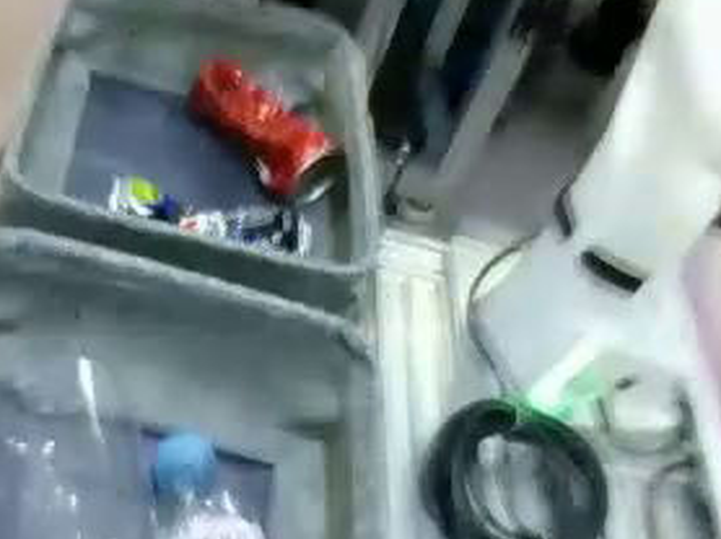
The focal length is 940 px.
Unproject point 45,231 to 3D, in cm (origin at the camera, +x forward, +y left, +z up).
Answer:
(49.0, 17.0, 2.3)

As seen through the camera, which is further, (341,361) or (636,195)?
(636,195)

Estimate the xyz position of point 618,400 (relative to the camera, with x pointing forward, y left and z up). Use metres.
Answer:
(0.816, -0.233, -0.111)

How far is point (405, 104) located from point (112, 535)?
5.988ft

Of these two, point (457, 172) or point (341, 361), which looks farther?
point (457, 172)

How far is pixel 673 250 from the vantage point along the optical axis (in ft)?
2.383

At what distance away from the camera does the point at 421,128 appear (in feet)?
7.191

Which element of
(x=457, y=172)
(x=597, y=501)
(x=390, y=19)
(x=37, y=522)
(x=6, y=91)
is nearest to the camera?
(x=37, y=522)

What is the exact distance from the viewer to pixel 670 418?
833 millimetres

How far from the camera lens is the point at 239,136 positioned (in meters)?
0.668

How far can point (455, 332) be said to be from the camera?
0.864 metres

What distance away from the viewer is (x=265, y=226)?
25.38 inches

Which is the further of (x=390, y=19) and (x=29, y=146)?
(x=390, y=19)

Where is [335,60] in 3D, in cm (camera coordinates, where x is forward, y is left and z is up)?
(73.4, 1.6, 16.5)

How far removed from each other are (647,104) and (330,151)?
24.4 centimetres

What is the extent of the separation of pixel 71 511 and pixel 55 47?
0.349 m

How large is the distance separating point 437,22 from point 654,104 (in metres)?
1.535

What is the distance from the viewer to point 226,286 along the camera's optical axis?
47.3cm

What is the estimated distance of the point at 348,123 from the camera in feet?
2.179

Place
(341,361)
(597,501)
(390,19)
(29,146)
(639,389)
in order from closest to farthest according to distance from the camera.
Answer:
(341,361) → (29,146) → (597,501) → (639,389) → (390,19)

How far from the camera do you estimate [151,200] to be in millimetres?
613

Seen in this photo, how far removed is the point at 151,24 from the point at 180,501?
1.340 feet

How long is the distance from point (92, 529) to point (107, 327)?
0.356 ft
